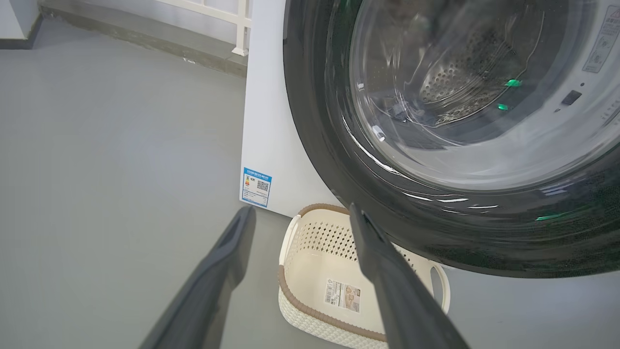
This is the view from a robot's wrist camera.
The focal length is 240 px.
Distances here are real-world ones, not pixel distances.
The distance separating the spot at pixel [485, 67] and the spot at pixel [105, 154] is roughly 84.2 cm.
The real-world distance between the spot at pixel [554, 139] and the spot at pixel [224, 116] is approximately 86.3 cm.
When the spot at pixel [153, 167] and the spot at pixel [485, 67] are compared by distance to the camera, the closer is the spot at pixel [485, 67].
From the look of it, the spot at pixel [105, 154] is 61.2 cm from the camera.
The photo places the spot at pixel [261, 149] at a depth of 46.6 cm.
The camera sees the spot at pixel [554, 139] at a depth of 34.6 cm.
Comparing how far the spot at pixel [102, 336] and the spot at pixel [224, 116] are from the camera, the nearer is the spot at pixel [102, 336].
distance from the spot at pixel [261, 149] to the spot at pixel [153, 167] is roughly 35.2 cm
